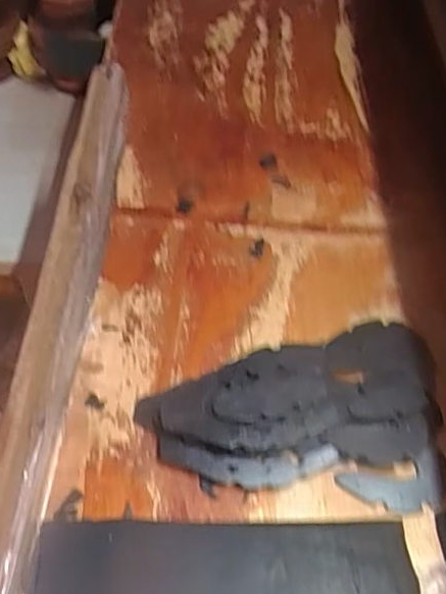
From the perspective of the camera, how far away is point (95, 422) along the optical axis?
0.423 m

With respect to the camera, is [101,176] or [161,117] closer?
[101,176]

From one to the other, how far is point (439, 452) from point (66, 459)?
0.263m

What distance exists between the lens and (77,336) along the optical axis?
0.456 metres

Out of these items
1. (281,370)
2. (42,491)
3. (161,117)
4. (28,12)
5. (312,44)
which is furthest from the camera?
(28,12)

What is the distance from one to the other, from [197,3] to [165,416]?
0.553 meters

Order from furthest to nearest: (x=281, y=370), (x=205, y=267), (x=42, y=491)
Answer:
(x=205, y=267), (x=281, y=370), (x=42, y=491)

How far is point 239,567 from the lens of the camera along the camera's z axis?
359 millimetres

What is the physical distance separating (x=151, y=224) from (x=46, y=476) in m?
0.252

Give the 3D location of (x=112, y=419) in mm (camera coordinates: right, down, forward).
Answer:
(-81, 90, 424)

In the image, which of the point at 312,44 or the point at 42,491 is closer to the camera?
the point at 42,491

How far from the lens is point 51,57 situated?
0.944 meters

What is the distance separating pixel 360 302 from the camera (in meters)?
0.496

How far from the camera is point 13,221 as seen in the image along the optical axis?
79.9 cm

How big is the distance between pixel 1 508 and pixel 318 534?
0.203 m

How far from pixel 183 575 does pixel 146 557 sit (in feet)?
0.085

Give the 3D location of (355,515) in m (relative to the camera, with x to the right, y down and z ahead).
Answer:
(0.089, 0.147, 0.384)

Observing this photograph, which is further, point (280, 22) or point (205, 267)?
point (280, 22)

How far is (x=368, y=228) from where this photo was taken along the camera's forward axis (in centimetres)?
55.4

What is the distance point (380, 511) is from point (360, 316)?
163 mm

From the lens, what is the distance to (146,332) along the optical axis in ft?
1.551

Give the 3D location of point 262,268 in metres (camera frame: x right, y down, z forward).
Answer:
(0.035, -0.023, 0.520)

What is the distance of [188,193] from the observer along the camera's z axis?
1.881ft
